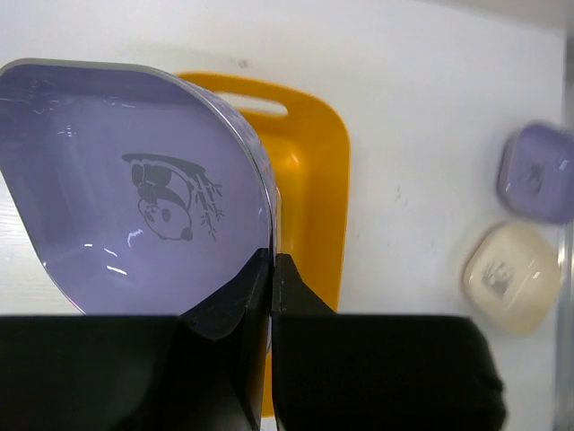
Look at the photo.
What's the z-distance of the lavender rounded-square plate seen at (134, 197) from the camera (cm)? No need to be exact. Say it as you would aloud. Nineteen centimetres
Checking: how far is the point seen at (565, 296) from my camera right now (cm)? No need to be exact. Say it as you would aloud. Fifty-seven centimetres
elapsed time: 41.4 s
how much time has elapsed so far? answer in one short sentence 41.4 seconds have elapsed.
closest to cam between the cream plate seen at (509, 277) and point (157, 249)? Point (157, 249)
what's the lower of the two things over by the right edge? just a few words a cream rounded-square plate
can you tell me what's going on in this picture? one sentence a black gripper is holding a lavender plate with a panda print above an orange tray on a white surface, with two smaller-looking dishes off to the right.
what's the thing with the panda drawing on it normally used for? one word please eating
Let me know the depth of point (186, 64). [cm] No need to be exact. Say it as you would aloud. Forty-two centimetres
